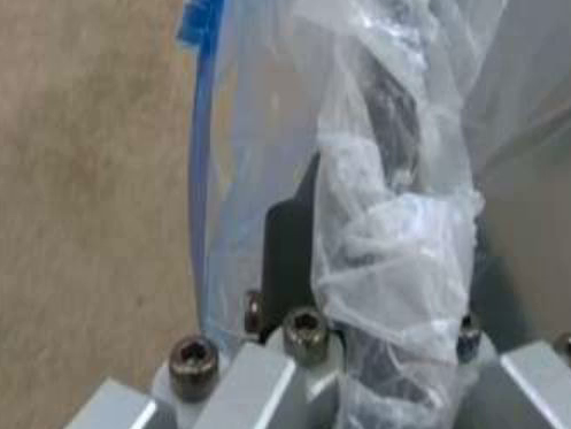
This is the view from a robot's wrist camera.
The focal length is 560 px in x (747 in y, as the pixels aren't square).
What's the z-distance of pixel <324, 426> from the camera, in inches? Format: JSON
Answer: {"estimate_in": 3.8}
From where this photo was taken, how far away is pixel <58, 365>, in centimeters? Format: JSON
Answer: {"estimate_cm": 41.4}
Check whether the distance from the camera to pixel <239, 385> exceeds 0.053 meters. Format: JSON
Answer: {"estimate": true}
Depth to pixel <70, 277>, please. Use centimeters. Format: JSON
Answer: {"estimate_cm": 43.5}
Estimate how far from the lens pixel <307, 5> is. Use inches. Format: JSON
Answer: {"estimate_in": 4.5}
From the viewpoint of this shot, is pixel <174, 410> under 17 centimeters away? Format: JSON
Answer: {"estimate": true}
